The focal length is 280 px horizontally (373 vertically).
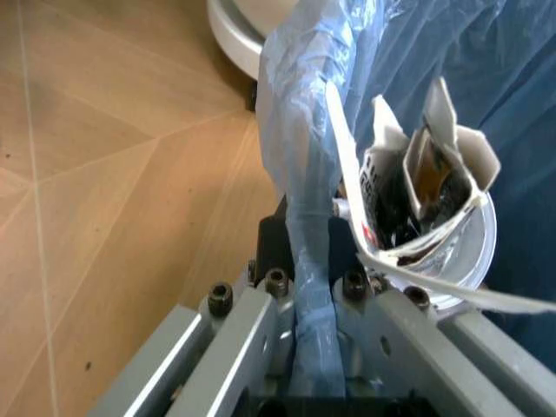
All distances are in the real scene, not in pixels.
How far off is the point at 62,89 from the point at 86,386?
0.413 metres

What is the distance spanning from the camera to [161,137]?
51.6 cm

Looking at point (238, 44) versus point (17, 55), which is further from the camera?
point (17, 55)

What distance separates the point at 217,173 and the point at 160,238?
0.420ft

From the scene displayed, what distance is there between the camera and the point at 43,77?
0.535 meters

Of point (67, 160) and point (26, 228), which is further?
point (67, 160)

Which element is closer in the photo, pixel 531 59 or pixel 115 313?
pixel 531 59

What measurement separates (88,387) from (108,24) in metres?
0.546

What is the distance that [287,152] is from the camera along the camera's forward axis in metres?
0.101

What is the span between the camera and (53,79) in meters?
0.537

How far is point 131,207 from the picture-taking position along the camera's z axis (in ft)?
1.507

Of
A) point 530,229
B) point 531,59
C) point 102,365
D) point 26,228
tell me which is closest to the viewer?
point 531,59

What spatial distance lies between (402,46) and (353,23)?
6.9 centimetres

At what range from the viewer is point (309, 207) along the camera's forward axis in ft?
0.337

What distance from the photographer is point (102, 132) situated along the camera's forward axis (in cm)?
50.6

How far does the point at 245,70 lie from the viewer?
0.506 meters

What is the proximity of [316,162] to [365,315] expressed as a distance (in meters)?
0.041

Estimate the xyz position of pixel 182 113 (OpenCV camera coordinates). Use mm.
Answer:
(-180, -138, 542)

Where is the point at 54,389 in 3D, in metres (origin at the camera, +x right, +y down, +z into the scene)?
(-0.283, 0.173, 0.357)

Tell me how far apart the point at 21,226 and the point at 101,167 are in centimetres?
12.7

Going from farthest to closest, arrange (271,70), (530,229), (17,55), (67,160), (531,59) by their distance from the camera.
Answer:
1. (17,55)
2. (67,160)
3. (530,229)
4. (531,59)
5. (271,70)

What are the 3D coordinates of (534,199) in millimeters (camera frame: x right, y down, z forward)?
(175, -5, 188)

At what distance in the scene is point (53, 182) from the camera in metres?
0.460
